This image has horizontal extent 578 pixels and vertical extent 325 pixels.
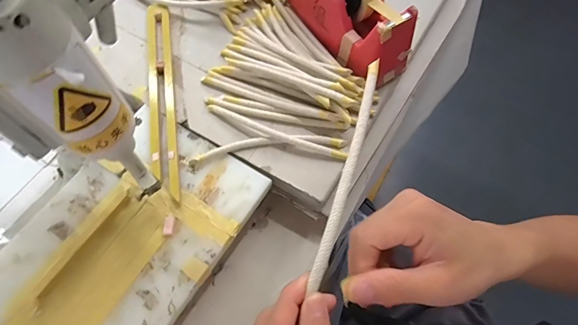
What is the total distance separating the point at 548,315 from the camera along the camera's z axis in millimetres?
563

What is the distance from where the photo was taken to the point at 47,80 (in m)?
0.207

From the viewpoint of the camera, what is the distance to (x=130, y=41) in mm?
513

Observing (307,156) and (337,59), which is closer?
(307,156)

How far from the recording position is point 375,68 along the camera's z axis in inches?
12.86

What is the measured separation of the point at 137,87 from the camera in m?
0.481

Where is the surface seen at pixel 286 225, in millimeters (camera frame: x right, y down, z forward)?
(-3, 81, 466)

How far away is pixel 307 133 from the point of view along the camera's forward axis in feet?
1.499

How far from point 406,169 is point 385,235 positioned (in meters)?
1.095

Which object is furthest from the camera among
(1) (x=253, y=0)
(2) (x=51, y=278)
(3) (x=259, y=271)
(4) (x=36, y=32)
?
(1) (x=253, y=0)

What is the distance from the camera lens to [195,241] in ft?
1.304

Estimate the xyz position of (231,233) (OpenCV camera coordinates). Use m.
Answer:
(-0.063, 0.079, 0.399)

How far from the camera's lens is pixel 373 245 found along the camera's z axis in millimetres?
254

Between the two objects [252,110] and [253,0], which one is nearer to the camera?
[252,110]

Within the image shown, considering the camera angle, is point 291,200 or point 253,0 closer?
point 291,200

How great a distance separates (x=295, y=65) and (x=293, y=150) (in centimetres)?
11.1

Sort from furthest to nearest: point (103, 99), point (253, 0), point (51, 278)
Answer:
1. point (253, 0)
2. point (51, 278)
3. point (103, 99)

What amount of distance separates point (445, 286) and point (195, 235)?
0.852ft

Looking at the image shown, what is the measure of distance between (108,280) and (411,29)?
0.436m

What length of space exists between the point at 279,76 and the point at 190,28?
170 mm

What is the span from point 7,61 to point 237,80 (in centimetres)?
30.5

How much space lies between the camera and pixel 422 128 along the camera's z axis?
4.048 ft

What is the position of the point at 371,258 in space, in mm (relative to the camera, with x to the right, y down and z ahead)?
(58, 68, 257)
